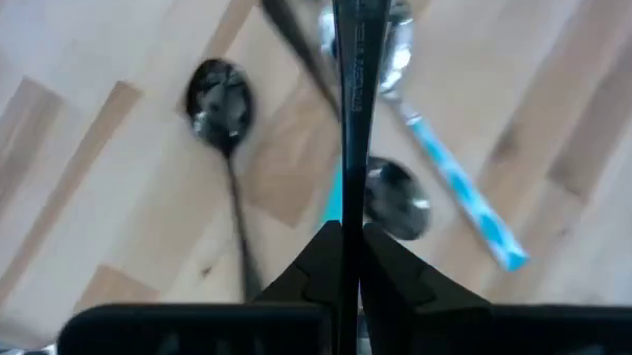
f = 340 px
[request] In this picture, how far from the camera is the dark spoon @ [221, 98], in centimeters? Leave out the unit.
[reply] 19.7
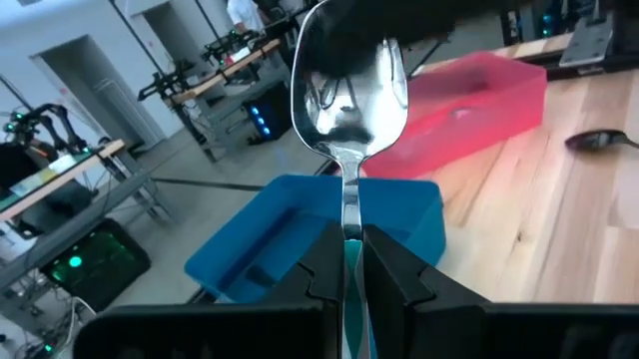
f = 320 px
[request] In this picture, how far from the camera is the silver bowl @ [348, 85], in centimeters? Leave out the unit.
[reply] 12.8
